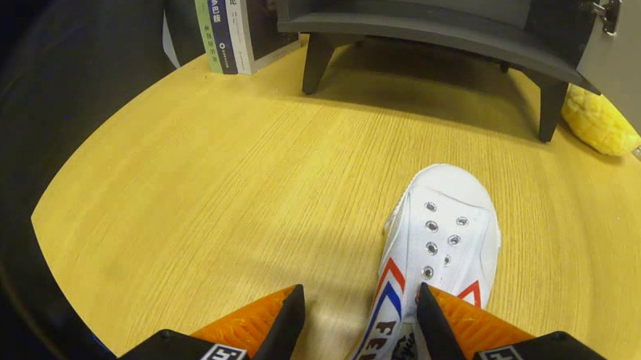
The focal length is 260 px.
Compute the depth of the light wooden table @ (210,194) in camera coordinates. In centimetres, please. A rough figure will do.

about 25 centimetres

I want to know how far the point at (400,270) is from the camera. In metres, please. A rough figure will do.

about 0.14 metres

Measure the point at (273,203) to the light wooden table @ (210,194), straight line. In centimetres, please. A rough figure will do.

about 7 centimetres

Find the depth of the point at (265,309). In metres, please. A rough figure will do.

about 0.12 metres

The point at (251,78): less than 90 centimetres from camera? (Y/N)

Y

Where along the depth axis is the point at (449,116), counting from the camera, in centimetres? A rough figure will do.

about 28 centimetres

